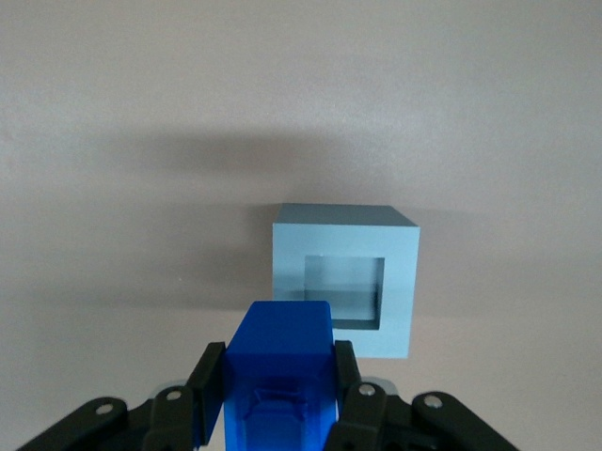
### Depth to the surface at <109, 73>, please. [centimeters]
around 28.1 cm

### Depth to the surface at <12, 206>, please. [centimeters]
around 29.9 cm

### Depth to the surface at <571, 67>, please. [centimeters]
around 27.9 cm

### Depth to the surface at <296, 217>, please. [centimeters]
around 23.9 cm

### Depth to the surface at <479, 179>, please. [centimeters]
around 29.4 cm

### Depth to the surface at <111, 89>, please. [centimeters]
around 28.3 cm

